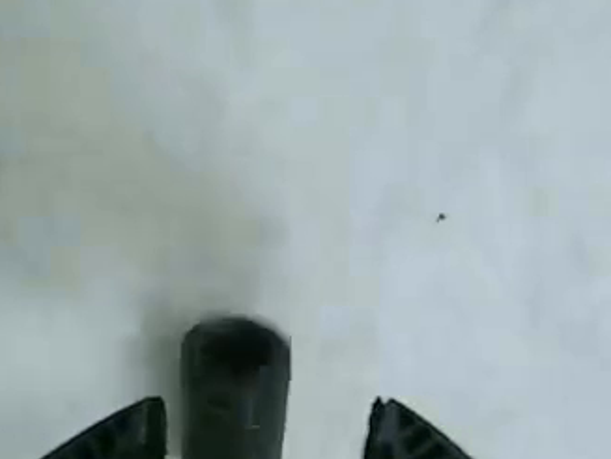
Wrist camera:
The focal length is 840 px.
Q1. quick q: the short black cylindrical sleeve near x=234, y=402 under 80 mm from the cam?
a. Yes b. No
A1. b

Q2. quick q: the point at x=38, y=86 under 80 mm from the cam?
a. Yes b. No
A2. b

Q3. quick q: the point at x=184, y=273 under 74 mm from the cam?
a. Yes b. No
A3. b

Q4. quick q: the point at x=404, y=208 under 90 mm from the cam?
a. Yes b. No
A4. b

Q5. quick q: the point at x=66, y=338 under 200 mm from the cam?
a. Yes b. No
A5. a

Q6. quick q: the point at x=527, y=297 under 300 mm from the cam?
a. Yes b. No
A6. a

